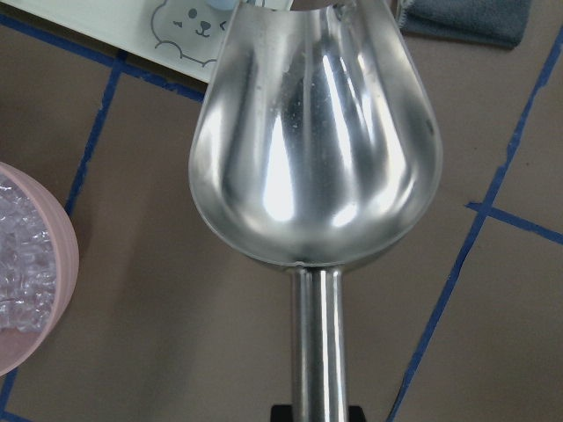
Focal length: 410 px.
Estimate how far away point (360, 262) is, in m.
0.138
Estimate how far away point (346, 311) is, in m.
0.425
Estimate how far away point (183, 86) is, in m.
0.403
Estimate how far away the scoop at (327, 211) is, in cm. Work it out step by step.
Real size ~ 8.4 cm
Endpoints: (198, 211), (424, 211)
Size in pixels = 424 - 198 = 226 px
Depth = focal length * real size / size in pixels = 410 * 8.4 / 226 = 15.2 cm
